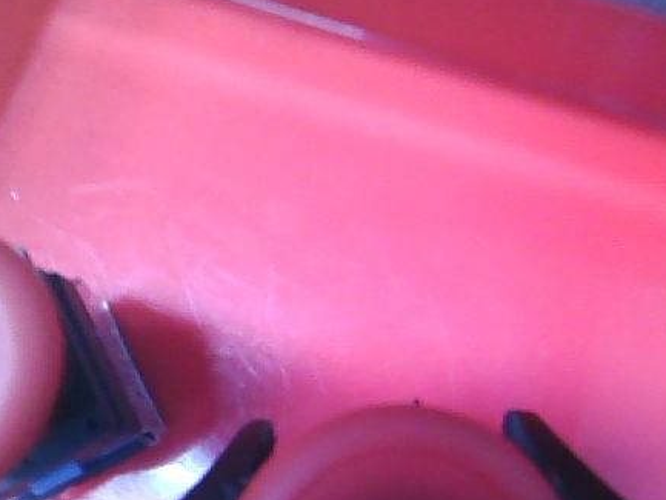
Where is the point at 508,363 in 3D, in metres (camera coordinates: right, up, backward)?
(0.040, -0.026, -0.170)

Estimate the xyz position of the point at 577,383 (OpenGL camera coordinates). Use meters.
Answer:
(0.056, -0.031, -0.170)

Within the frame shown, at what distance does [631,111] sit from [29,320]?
0.148m

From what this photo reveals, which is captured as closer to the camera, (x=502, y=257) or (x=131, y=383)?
(x=131, y=383)

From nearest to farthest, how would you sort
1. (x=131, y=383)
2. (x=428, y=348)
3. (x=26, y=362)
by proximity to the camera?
1. (x=26, y=362)
2. (x=131, y=383)
3. (x=428, y=348)

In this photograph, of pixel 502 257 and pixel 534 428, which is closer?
pixel 534 428

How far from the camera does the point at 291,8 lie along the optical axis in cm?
18.6

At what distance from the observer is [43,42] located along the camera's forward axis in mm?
184

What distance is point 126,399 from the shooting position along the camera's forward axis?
0.138 metres

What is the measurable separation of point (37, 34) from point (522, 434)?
0.146m

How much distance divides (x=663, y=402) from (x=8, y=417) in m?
0.139

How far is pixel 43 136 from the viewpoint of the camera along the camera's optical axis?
0.178 m

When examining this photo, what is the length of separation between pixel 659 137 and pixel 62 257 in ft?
0.473

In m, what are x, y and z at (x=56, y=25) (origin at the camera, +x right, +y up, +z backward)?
(-0.065, 0.053, -0.186)

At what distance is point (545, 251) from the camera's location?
178 mm

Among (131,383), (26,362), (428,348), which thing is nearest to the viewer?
(26,362)

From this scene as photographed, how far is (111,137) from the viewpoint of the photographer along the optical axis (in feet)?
0.587

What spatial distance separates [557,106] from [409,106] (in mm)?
37

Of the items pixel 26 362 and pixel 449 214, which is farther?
pixel 449 214

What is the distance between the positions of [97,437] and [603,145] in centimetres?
13.3

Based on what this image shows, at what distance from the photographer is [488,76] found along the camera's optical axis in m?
0.185

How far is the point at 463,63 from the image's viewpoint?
0.602 feet

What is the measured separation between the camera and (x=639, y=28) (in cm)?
14.8
